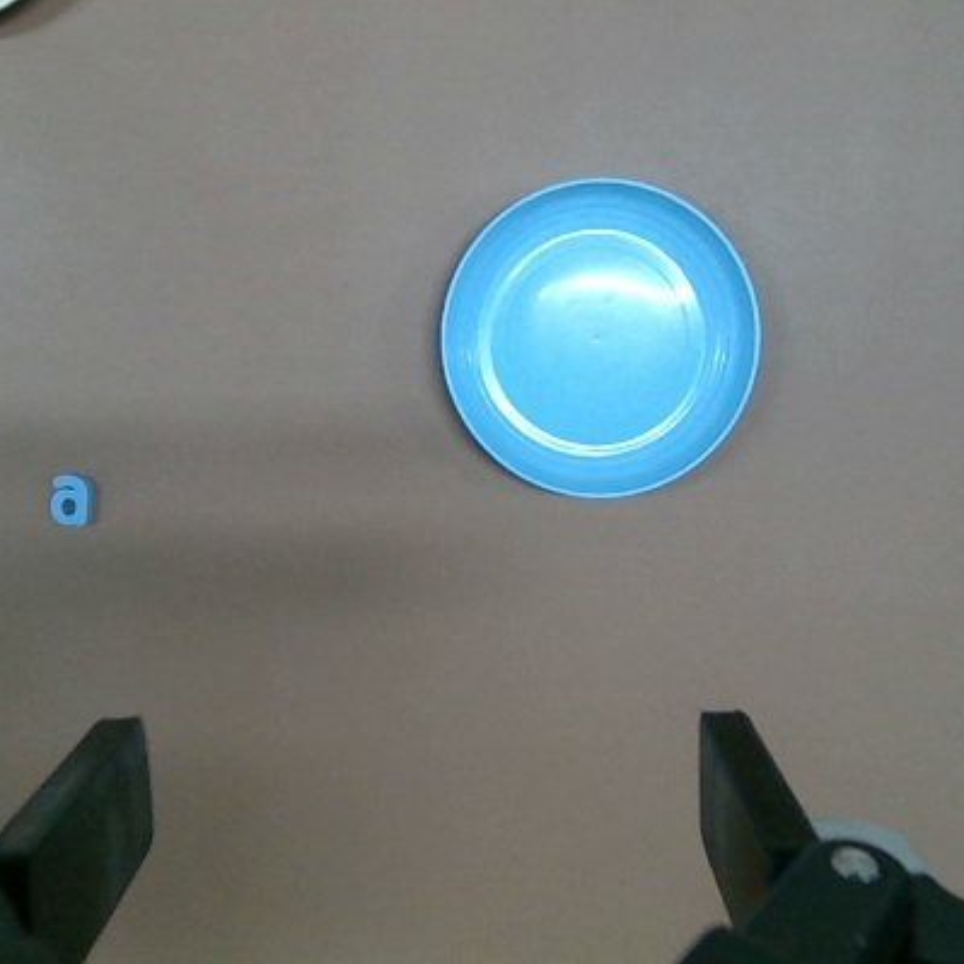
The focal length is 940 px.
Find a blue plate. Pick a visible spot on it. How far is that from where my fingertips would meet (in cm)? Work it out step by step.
Where the fingertips would meet: pixel (426, 728), depth ~ 16.4 cm
Blue plate: pixel (597, 322), depth ~ 59.4 cm
Forward = object depth - fingertip depth = 59.4 - 16.4 = 43.0 cm
Right of the fingertips ~ 8.0 cm
Down from the fingertips ~ -10.1 cm
Straight-line distance = sqrt(forward**2 + right**2 + down**2) = sqrt(43.0**2 + 8.0**2 + (-10.1)**2) = 44.9 cm
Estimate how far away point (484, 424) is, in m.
0.588
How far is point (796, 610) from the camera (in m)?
0.615
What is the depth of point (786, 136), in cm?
59.1
